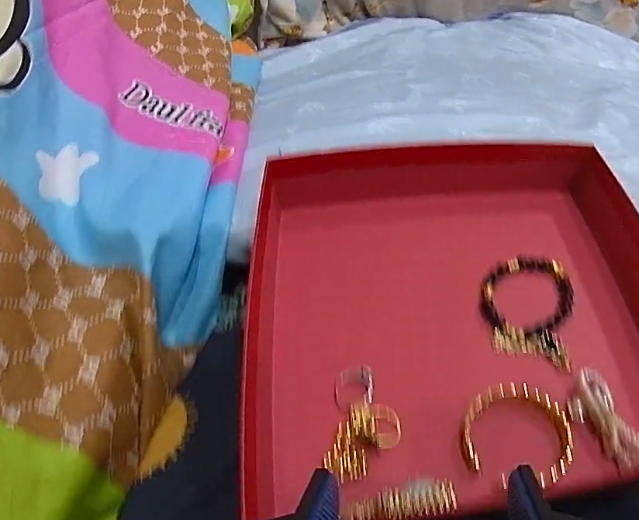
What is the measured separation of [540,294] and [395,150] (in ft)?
0.454

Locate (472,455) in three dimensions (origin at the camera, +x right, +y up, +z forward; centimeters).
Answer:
(7.5, -9.7, 21.3)

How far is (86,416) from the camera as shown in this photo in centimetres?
23.3

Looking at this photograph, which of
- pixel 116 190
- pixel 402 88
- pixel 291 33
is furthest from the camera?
pixel 291 33

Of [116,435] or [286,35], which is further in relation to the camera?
[286,35]

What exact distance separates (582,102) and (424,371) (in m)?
0.528

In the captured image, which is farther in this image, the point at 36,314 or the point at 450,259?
the point at 450,259

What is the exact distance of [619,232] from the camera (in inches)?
10.94

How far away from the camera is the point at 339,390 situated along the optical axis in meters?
0.254

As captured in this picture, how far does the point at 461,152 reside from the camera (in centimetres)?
32.4

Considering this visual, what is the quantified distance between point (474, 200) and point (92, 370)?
0.287 m

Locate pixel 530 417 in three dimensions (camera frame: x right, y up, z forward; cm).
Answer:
(11.1, -8.2, 22.5)

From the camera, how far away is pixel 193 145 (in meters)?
0.410

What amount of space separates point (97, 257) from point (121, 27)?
29.8 cm

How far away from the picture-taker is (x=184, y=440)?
0.849 ft

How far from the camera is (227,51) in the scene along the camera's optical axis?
55.2 centimetres

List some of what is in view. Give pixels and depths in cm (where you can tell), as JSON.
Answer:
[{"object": "light blue pillow", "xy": [499, 83], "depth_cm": 64.3}, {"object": "dark beaded bracelet", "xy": [527, 294]}, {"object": "gold bangle", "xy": [518, 428]}, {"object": "gold watch band", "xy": [402, 500]}, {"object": "small silver ring", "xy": [357, 379]}, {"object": "red tray", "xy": [258, 347], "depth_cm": 24.5}]

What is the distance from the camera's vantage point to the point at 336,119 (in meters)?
0.519
